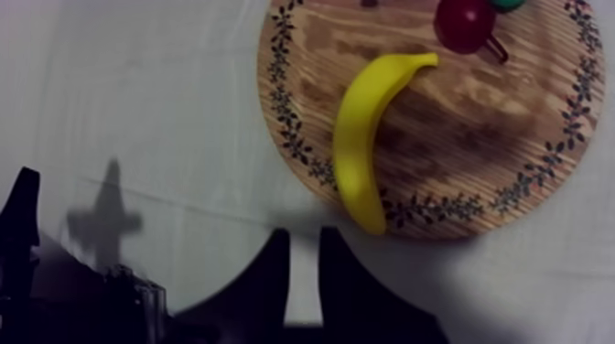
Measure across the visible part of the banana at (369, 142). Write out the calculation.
Real size: about 12.8 cm
Opposite edges: (348, 212), (398, 54)
Size in the image = sqrt((398 - 348)^2 + (212 - 54)^2) = 166 px
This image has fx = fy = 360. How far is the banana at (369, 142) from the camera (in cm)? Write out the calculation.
Distance from the camera = focal length * real size / size in the image = 360 * 12.8 / 166 = 27.8 cm
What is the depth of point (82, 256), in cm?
45.2
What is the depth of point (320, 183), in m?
0.296
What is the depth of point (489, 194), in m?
0.248
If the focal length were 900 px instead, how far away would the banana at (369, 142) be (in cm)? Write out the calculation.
Distance from the camera = focal length * real size / size in the image = 900 * 12.8 / 166 = 69.4 cm
